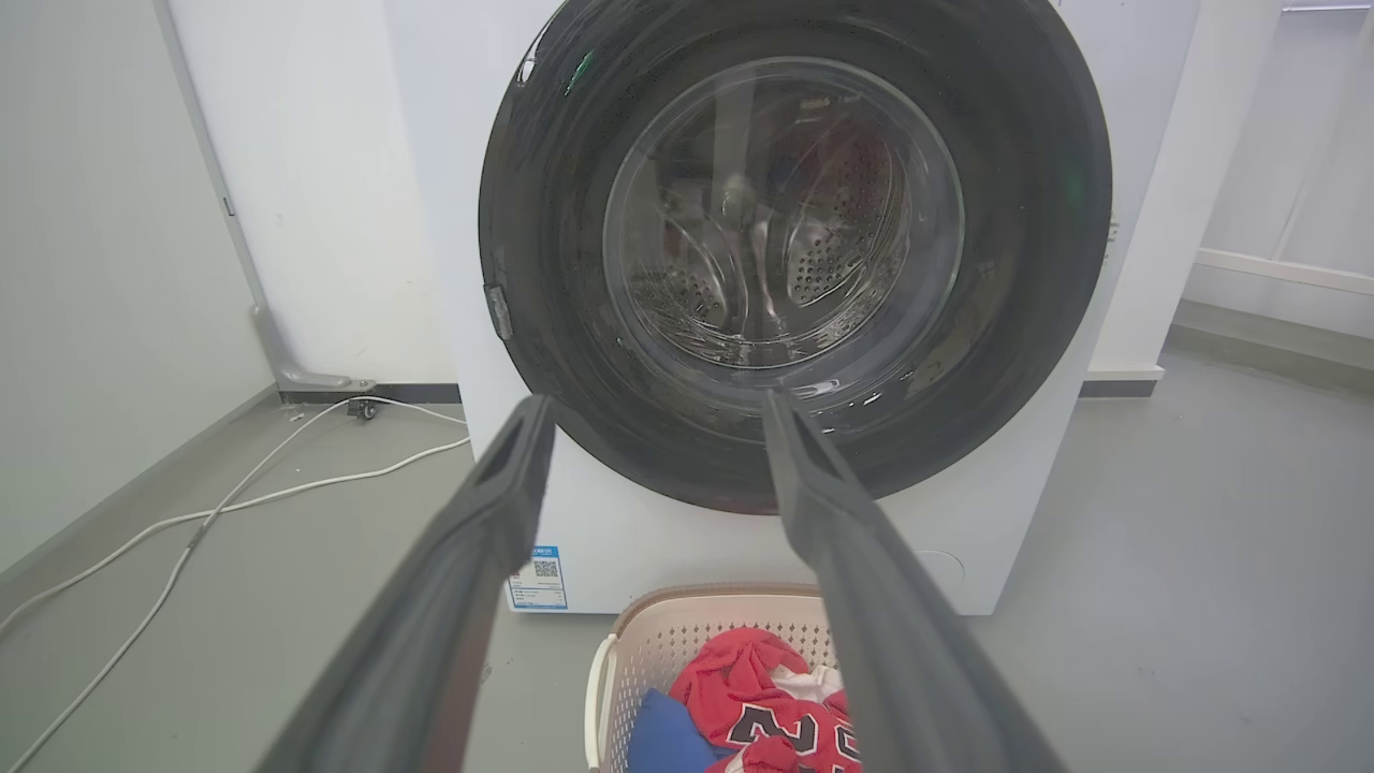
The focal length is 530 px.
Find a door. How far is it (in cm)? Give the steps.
Position in the image: (537, 214)
Edges: (481, 257), (1102, 257)
Size in the image = 1102 − 481 = 621 px
Actual size ≈ 48.6 cm
Distance from the camera = focal length × actual size ÷ size in the image = 530 × 48.6 ÷ 621 = 41.5 cm
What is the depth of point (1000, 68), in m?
0.349
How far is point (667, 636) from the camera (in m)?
0.554
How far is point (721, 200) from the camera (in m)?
0.465
